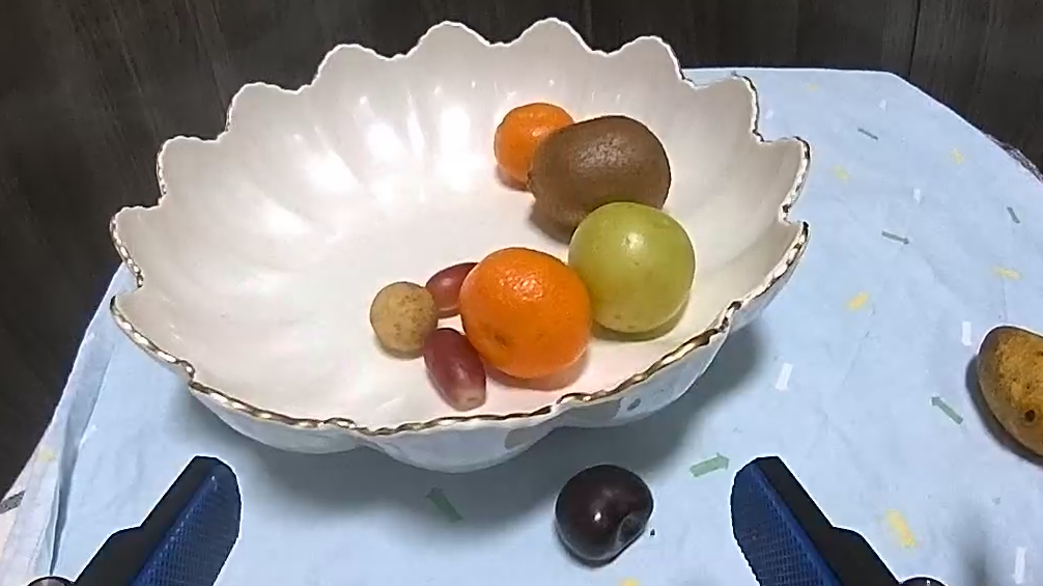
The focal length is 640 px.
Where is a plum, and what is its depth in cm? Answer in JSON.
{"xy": [602, 511], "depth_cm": 17.3}
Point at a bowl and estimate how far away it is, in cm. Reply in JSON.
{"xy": [245, 224], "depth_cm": 29.6}
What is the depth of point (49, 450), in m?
0.224
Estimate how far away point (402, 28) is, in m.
0.565
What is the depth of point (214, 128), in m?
0.492
